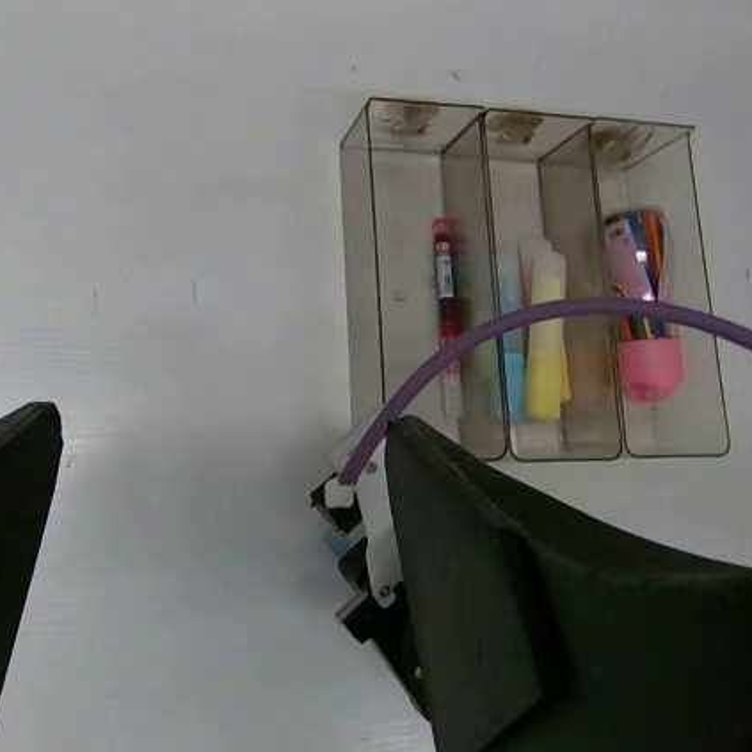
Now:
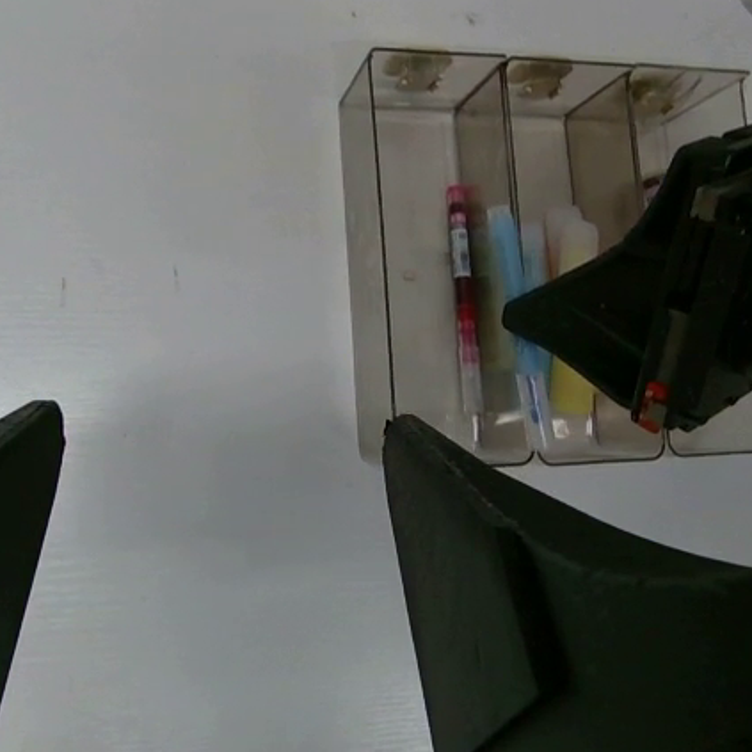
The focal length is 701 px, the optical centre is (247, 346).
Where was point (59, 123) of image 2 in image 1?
[94, 156]
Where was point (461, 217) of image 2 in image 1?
[445, 246]
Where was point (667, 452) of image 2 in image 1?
[624, 453]
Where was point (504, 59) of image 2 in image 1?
[482, 110]
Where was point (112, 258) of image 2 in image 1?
[139, 275]
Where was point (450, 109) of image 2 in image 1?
[437, 152]
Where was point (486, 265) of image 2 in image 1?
[467, 288]
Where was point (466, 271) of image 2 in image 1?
[450, 292]
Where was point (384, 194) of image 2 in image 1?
[378, 225]
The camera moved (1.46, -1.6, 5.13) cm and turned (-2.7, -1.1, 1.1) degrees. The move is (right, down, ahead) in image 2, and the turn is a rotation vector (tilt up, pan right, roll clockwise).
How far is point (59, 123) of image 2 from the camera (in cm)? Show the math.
Same point in image 1: (94, 156)
Lens distortion: small
Without the rotation = (94, 156) rotated by (2.7, 1.1, -1.1) degrees = (102, 124)
Parallax in x = 102 − 59 = 43 px
Pixels from centre = 102 − 247 = -145 px
Depth = (focal length × move right − pixels from centre × move ahead) ÷ parallax = (701 × 1.46 − (-145) × 5.13) ÷ 43 = (1023.46 − (-743.85)) ÷ 43 = 1767.31 ÷ 43 = 41.1 cm
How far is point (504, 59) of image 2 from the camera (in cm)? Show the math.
Same point in image 1: (482, 110)
Lens distortion: small
Without the rotation = (482, 110) rotated by (2.7, 1.1, -1.1) degrees = (496, 66)
Parallax in x = 496 − 504 = -8 px, too small to triangulate
Depth by eye ≈ 38.9 cm
